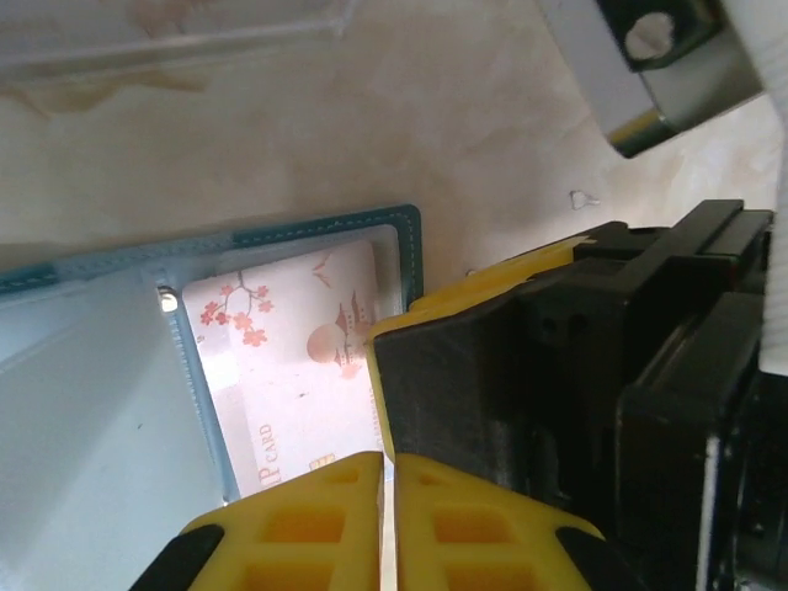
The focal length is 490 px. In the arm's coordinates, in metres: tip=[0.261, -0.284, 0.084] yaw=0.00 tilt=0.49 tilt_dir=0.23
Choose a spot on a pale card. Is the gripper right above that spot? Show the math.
Pale card: at (291, 339)
Going straight down, the gripper lands at: (296, 353)
Offset right in the image ≈ -0.001 m
Offset up in the image ≈ 0.005 m
Image right, in the arm's axes = (cos(yaw), sin(yaw)) = (cos(0.00), sin(0.00)) = (1.000, 0.000)
Image up, in the arm's axes = (-sin(yaw), cos(yaw)) = (0.000, 1.000)
Move = offset right · image right + offset up · image up = -0.001 · (1.000, 0.000) + 0.005 · (0.000, 1.000) = (-0.001, 0.005) m
Target = tip + move = (0.261, -0.284) + (-0.001, 0.005) = (0.260, -0.279) m
Length of the move = √((-0.001)² + 0.005²) = 0.005 m
Lined up (within 0.02 m)? 0.005 < 0.02, so yes
